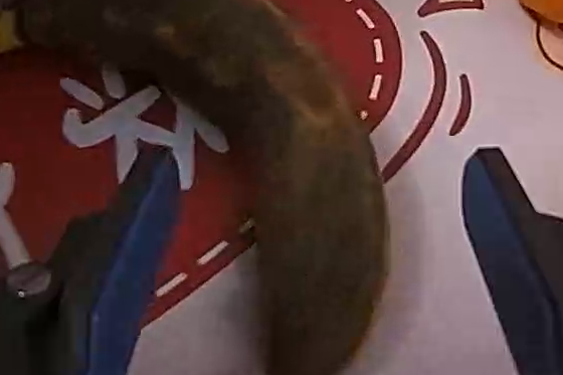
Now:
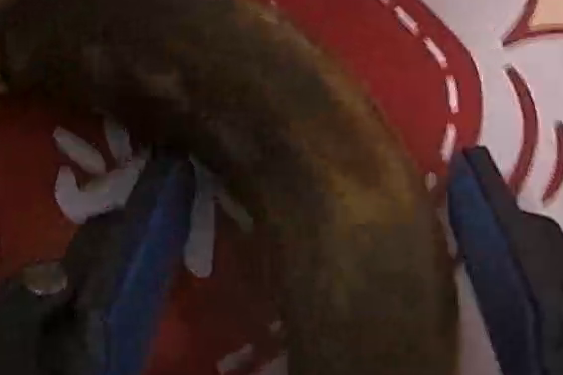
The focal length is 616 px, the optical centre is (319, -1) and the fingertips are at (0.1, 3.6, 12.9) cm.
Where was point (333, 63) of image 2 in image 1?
[296, 24]
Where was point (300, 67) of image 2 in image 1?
[273, 26]
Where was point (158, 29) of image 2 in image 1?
out of view
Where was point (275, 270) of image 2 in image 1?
[249, 182]
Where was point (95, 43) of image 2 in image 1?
[104, 6]
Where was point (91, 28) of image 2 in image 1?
out of view
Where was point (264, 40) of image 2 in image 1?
[244, 4]
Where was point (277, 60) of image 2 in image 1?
[255, 20]
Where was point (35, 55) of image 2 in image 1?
[53, 14]
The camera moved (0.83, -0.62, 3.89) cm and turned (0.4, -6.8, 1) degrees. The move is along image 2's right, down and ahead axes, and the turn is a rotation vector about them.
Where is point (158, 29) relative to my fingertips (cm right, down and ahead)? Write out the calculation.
Match in image 1: out of view, so can't triangulate
Depth ≈ 11.6 cm
Right of the camera = (x - centre x) · depth / focal length = (158 - 319) · 11.6 / 616 = -3.0 cm
Down from the camera = (y - centre y) · depth / focal length = (29 - (-1)) · 11.6 / 616 = 0.6 cm
Offset = (right, down, depth) - fingertips = (-3.0, 0.6, 11.6) - (0.1, 3.6, 12.9) = (-3.1, -3.0, -1.3) cm
Between the fingers? no
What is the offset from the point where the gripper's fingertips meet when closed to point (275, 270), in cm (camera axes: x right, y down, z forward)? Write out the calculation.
Match in image 1: (249, 182)
Lens distortion: too large to triangulate
Depth ≈ 9.8 cm
Right of the camera ≈ -0.8 cm
Down from the camera ≈ 4.7 cm
Offset = (right, down, depth) - fingertips = (-0.8, 4.7, 9.8) - (0.1, 3.6, 12.9) = (-0.9, 1.1, -3.1) cm
Between the fingers? maybe
